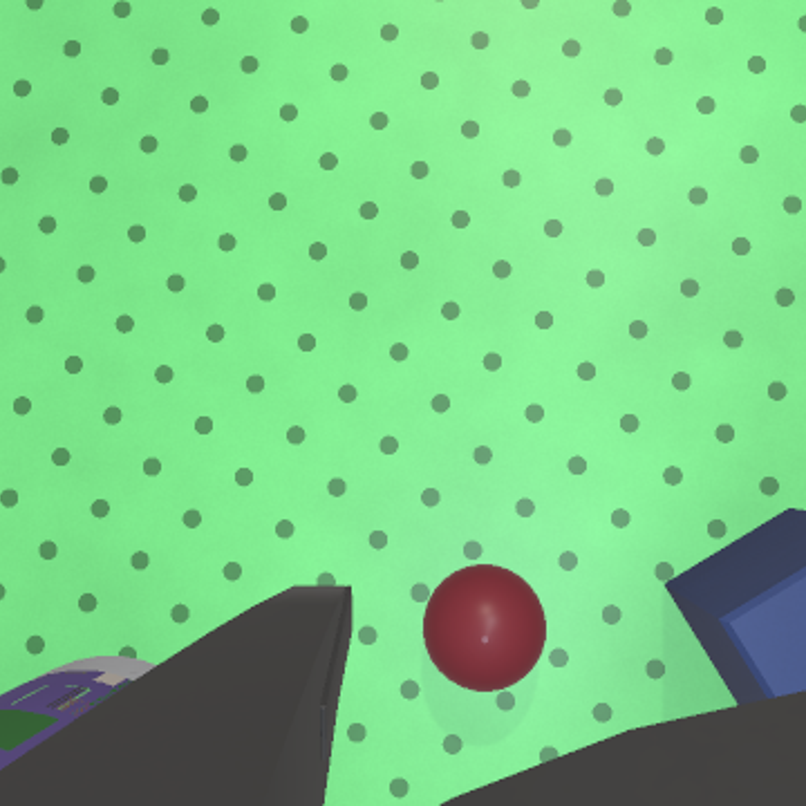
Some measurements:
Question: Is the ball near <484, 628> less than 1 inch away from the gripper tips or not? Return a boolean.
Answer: False

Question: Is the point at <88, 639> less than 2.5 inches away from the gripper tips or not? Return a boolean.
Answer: False

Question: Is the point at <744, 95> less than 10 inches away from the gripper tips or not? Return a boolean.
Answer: True

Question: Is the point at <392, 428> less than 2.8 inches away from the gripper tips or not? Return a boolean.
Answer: False

